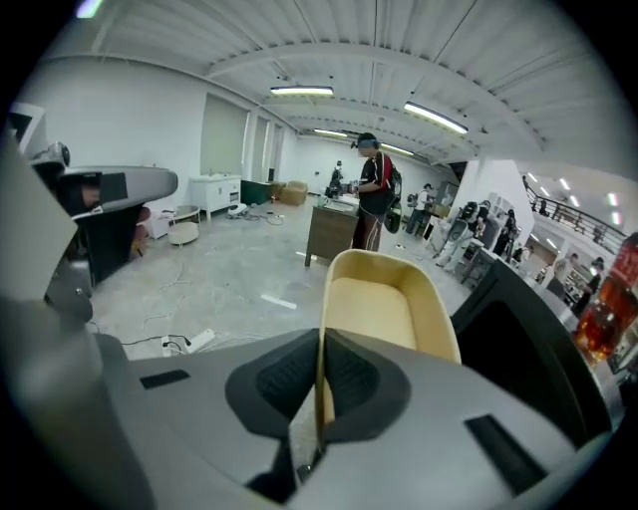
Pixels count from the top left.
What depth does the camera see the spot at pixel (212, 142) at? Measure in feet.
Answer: In camera coordinates, the spot at pixel (212, 142) has a depth of 7.8 ft.
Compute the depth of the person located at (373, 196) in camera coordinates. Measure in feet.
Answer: The camera sees the person located at (373, 196) at a depth of 5.0 ft.
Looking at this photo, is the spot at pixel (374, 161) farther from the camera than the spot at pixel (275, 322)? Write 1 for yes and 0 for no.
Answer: 1
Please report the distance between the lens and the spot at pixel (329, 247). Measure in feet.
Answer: From the viewpoint of this photo, the spot at pixel (329, 247) is 5.5 ft away.
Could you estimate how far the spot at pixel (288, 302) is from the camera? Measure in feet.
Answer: The scene depth at the spot at pixel (288, 302) is 4.4 ft.
